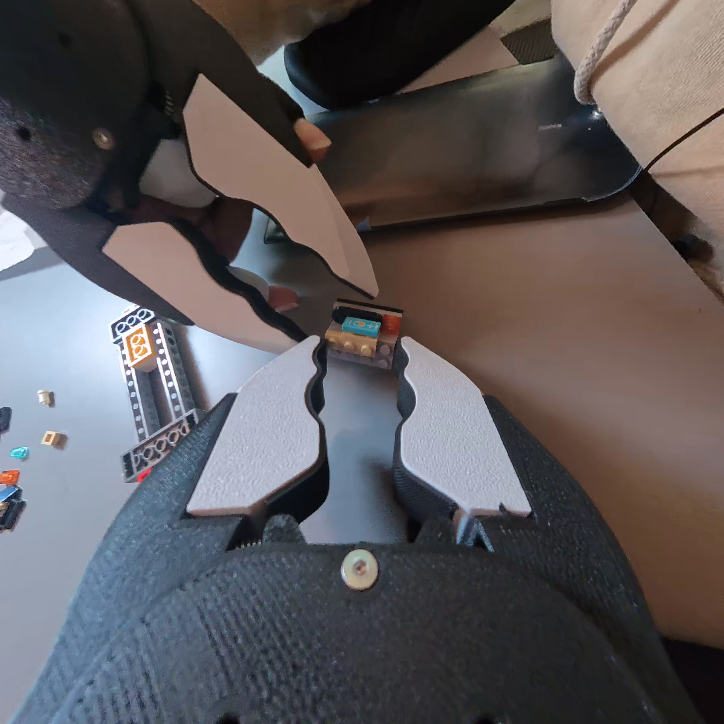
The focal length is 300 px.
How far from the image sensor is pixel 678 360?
0.423 ft

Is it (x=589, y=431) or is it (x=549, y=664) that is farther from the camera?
(x=589, y=431)

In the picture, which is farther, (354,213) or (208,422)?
(354,213)

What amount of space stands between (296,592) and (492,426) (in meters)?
0.061

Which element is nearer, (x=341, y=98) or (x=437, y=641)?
(x=437, y=641)

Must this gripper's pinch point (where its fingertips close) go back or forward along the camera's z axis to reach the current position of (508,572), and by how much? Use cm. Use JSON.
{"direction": "back", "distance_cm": 9.5}

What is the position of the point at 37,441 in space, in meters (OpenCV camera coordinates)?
(-0.212, 0.052, 0.198)

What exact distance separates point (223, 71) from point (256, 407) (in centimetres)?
10.6

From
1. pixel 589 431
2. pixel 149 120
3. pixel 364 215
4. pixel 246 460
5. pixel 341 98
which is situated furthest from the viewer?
pixel 341 98

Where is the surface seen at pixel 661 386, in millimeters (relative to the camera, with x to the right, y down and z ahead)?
(126, 10, 127)

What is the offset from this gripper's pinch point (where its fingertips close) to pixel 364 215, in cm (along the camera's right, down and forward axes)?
(0.2, -7.9, 3.7)

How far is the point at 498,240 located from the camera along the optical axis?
0.167 meters

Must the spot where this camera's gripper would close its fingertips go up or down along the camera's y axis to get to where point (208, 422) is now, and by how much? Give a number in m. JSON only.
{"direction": "down", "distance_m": 0.025}

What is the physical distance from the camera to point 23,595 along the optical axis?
165 mm

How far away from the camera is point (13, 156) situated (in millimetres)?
98

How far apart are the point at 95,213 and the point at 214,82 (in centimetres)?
6.3

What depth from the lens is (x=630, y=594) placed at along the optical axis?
0.167 ft

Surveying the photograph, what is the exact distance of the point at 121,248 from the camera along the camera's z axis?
0.379ft

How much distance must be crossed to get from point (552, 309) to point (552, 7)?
169mm

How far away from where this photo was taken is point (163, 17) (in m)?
0.090

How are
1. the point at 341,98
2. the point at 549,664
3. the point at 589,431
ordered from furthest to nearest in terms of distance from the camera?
the point at 341,98
the point at 589,431
the point at 549,664

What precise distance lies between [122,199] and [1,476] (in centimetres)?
20.7

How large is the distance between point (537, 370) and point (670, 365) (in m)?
0.051

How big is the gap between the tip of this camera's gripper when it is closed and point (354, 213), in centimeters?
9.0

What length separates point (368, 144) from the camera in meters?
0.196

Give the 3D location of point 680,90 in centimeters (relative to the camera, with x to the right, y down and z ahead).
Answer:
(11.7, -10.0, 11.2)

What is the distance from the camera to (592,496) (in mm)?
121
